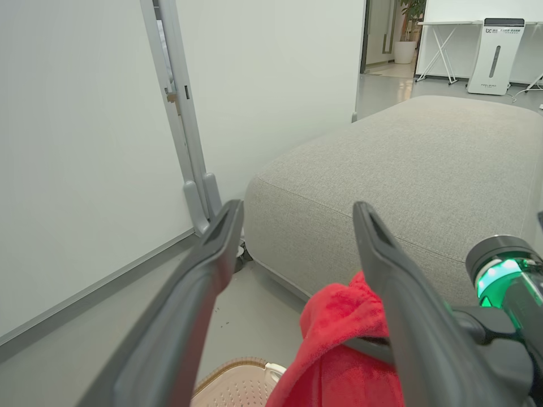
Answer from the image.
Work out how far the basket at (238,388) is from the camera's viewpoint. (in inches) 18.6 inches
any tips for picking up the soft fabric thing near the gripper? pinch a thick fold of it firmly and lift slowly so it doesn't slip or snag.
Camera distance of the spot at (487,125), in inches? 29.3 inches
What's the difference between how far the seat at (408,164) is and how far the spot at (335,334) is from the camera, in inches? 17.3 inches
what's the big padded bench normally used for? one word sitting
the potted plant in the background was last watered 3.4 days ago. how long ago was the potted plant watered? 3.4 days ago
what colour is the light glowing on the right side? it's glowing green.
